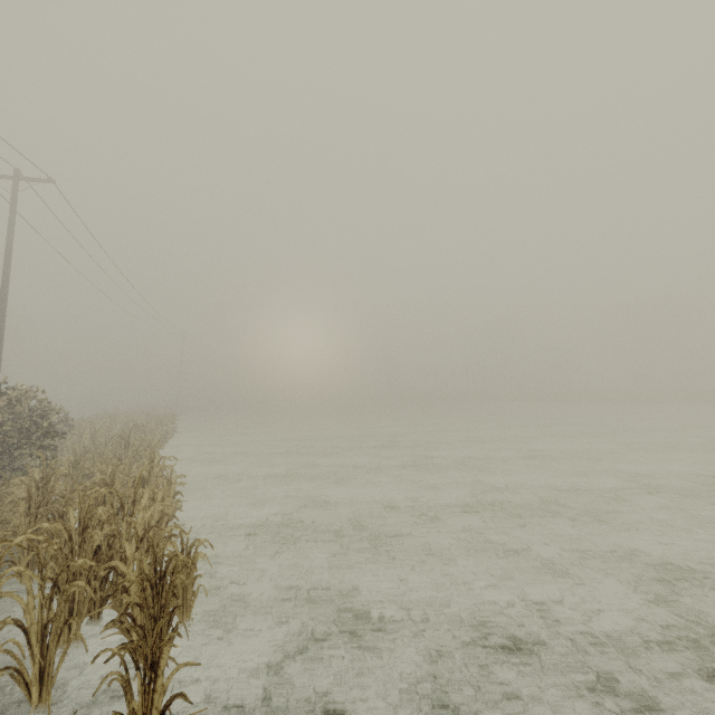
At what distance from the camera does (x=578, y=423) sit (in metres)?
28.2

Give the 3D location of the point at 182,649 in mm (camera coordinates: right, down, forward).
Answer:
(-2155, 3601, 4406)

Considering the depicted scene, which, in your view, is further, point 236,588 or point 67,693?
point 236,588

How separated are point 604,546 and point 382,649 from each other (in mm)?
5117

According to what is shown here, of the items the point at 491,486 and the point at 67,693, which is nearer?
the point at 67,693

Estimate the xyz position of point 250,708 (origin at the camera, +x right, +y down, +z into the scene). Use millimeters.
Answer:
(-1062, 3497, 3559)

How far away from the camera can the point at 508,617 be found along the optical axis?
4859 mm

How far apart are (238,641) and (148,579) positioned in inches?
63.4

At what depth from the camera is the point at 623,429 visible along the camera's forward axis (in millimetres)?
23375

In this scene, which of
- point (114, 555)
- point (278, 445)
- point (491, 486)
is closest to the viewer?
point (114, 555)

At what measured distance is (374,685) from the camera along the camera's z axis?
3805mm

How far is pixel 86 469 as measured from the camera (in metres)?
10.1

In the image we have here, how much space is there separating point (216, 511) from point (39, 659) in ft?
20.4

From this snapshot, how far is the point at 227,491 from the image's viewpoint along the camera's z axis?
11602 millimetres

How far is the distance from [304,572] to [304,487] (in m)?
5.58

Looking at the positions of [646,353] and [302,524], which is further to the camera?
[646,353]

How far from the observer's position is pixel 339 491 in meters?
11.2

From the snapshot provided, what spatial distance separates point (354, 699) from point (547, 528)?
19.4ft

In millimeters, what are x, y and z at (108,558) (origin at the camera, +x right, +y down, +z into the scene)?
(-3373, 2721, 4852)

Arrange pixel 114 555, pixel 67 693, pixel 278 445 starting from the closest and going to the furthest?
1. pixel 67 693
2. pixel 114 555
3. pixel 278 445

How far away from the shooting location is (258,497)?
423 inches

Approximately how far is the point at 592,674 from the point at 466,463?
36.0 ft

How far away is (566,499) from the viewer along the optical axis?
9.70 meters
